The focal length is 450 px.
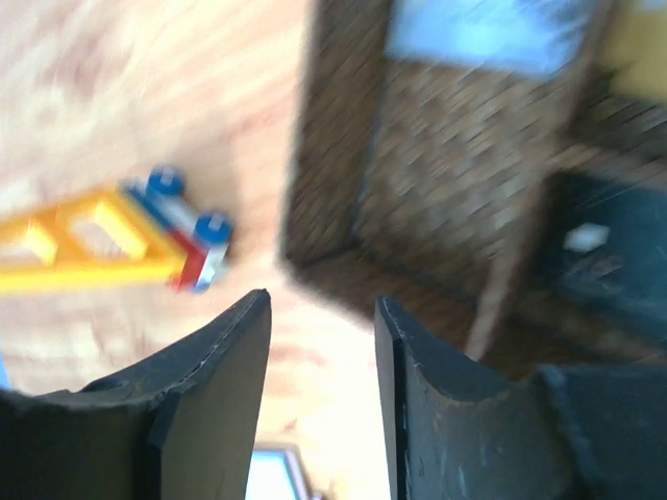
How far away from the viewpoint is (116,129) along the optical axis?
0.415 m

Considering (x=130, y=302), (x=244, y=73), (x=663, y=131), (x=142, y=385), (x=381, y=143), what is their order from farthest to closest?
(x=130, y=302), (x=244, y=73), (x=381, y=143), (x=663, y=131), (x=142, y=385)

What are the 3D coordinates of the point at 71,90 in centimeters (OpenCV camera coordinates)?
(-26.1, -16.0, 44.4)

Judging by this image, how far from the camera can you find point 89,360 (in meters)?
0.541

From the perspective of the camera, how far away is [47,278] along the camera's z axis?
0.263 meters

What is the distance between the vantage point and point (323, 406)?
34.0 centimetres

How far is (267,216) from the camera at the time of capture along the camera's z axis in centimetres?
33.3

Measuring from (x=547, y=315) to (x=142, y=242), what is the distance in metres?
0.262

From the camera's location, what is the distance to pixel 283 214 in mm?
223

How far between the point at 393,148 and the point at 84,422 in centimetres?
23.8

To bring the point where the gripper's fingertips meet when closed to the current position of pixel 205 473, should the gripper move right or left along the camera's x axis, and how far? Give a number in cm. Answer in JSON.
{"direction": "left", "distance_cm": 1.9}

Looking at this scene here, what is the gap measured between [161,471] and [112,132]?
16.80 inches

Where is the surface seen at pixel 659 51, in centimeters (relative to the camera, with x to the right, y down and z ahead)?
(12.9, -7.8, 17.3)

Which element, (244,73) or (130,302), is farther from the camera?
(130,302)

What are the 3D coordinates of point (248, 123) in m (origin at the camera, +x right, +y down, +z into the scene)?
(-0.061, -0.092, 0.324)

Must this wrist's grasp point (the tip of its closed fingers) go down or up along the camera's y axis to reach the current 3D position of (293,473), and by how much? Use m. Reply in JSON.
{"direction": "down", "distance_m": 0.167}

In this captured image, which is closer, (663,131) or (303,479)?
(663,131)

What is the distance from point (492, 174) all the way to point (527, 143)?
0.023m

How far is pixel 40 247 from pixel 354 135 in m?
0.210

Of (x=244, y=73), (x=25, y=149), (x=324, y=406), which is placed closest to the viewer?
(x=244, y=73)

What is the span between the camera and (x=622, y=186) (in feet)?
0.640

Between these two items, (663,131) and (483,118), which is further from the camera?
(483,118)

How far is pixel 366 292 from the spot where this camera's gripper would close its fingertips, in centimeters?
8.9

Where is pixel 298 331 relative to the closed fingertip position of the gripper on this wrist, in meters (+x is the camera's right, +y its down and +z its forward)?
(-0.022, 0.044, 0.189)

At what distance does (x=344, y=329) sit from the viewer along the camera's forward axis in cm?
31.4

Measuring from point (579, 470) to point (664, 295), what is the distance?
0.210 metres

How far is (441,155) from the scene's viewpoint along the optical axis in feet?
0.809
